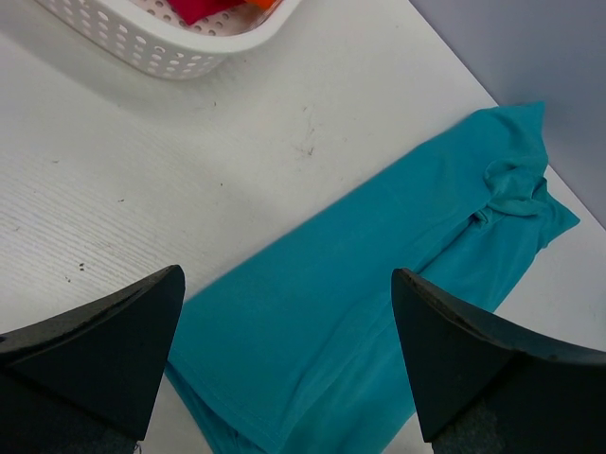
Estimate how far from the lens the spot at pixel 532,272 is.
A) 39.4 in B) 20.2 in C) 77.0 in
B
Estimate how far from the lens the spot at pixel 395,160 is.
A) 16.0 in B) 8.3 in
A
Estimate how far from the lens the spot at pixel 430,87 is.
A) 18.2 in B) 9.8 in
A
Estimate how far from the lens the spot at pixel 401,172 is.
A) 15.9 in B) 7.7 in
A
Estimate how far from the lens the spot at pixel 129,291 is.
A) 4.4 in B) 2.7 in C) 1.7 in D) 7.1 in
A
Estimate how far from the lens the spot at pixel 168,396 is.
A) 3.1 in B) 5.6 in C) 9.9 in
C
